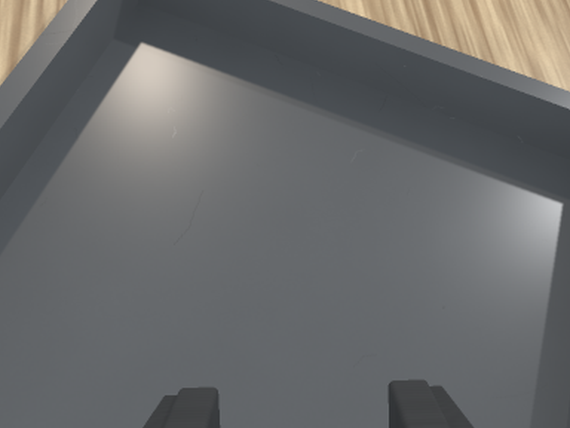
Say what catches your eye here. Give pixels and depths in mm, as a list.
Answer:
- tray (276, 241): 178 mm

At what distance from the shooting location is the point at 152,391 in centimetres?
15.5

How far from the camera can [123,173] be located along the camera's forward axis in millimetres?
182

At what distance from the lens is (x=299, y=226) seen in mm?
181

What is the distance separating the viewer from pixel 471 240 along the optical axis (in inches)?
7.31

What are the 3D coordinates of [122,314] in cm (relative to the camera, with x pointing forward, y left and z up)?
(16.3, 4.0, -2.4)

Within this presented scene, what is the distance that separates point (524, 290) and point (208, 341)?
0.285ft

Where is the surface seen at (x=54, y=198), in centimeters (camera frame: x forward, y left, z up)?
(17.6, 6.0, 0.4)

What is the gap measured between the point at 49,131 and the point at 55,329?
0.058m

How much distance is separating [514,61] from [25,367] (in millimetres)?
180

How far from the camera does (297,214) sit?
0.183 m

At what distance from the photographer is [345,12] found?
0.195 metres

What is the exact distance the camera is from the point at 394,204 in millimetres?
188

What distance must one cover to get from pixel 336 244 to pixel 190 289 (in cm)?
4.1

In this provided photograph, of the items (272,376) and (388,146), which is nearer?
(272,376)

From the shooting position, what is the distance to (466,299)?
176mm
